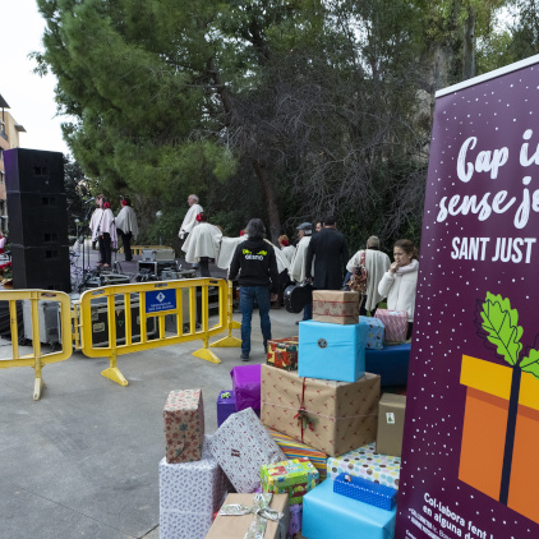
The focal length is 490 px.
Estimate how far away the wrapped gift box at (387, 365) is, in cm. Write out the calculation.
Edges: (365, 365), (408, 365)
Physical size ≈ 28.7 cm
Size in pixels = 408 − 365 = 43 px
Depth = focal length × physical size ÷ size in pixels = 490 × 28.7 ÷ 43 = 327.0 cm
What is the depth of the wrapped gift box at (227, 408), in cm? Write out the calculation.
Edges: (222, 390), (223, 422)
Physical size ≈ 22.4 cm
Size in pixels = √((223 − 222)² + (422 − 390)²) = 32 px
Depth = focal length × physical size ÷ size in pixels = 490 × 22.4 ÷ 32 = 343.0 cm
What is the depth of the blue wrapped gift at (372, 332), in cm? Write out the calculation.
Edges: (369, 316), (378, 349)
Physical size ≈ 22.9 cm
Size in pixels = √((378 − 369)² + (349 − 316)²) = 34 px
Depth = focal length × physical size ÷ size in pixels = 490 × 22.9 ÷ 34 = 330.0 cm
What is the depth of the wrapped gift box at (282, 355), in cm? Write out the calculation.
Edges: (286, 337), (286, 370)
Physical size ≈ 21.0 cm
Size in pixels = 370 − 337 = 33 px
Depth = focal length × physical size ÷ size in pixels = 490 × 21.0 ÷ 33 = 311.8 cm
